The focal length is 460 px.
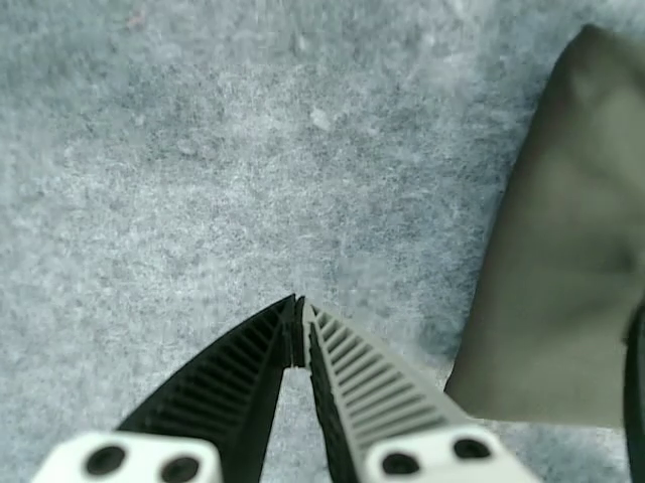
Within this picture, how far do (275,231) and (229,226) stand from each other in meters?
0.017

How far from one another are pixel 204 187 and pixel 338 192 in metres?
0.047

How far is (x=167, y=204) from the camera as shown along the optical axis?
0.164 m

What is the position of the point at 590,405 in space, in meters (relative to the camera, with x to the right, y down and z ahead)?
(0.095, 0.058, 0.157)

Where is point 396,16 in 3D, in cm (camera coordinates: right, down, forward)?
(2.3, -6.2, 12.8)

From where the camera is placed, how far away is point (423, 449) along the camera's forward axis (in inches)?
2.83

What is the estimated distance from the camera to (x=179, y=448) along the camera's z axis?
72mm

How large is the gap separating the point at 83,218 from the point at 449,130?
0.436 feet

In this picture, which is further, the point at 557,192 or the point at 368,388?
the point at 557,192

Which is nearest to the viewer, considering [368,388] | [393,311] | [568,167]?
[368,388]

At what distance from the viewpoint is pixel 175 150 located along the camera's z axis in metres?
0.153

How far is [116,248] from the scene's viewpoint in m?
0.175

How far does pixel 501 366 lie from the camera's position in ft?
0.509

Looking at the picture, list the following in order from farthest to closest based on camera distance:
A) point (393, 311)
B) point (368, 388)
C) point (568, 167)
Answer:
point (393, 311) > point (568, 167) > point (368, 388)

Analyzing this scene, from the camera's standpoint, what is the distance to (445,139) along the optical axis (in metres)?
0.146

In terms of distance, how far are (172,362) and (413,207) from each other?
0.417ft

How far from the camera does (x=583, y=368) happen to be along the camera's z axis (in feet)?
0.494

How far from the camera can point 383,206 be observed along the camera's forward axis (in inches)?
6.26

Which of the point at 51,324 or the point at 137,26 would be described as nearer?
the point at 137,26

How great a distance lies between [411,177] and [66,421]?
20.3 centimetres

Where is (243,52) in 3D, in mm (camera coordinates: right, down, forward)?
(-21, -54, 136)

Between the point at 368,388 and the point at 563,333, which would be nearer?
the point at 368,388

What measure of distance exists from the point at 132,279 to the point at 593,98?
0.168m
